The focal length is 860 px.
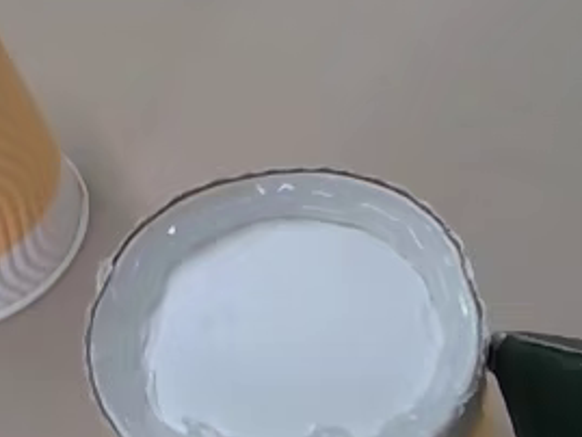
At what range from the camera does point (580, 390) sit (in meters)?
0.089

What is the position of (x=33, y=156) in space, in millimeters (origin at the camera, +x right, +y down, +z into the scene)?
(-67, -16, 220)

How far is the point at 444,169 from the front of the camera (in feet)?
0.786

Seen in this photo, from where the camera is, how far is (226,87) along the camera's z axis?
0.887ft

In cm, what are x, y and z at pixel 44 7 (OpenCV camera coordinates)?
(-8.9, -7.7, 30.9)

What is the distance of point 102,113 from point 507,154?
0.120 m

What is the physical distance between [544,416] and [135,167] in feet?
0.569

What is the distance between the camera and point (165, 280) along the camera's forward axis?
4.72 inches

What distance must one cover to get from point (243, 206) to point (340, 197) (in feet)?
0.046

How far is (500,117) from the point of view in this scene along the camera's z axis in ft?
0.823

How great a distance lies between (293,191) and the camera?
12.7 centimetres

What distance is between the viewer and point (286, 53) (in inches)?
10.97

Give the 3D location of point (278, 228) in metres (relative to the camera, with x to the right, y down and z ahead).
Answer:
(-0.002, 0.001, 0.124)

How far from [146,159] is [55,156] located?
0.098ft

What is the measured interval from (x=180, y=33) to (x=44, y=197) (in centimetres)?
9.1

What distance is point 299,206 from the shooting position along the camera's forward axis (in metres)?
0.126

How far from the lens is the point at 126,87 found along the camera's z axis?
27.5cm
